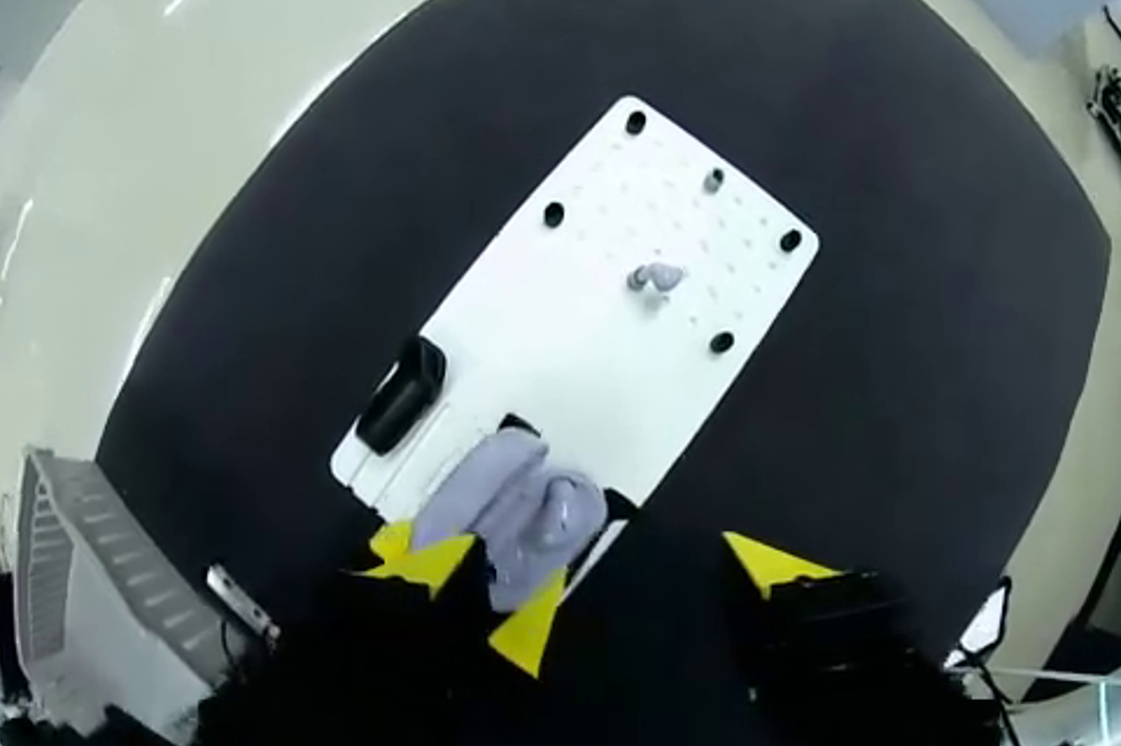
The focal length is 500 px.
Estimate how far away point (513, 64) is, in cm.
28.3
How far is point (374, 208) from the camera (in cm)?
26.7
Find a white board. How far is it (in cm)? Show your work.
Position in the image: (544, 334)
Opposite edges: (469, 268), (686, 445)
Apparent size = sqrt((686 - 469)**2 + (445 - 268)**2) = 280 px
Physical size ~ 15.8 cm
Depth = focal length * physical size / apparent size = 500 * 15.8 / 280 = 28.2 cm
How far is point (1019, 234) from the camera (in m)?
0.331
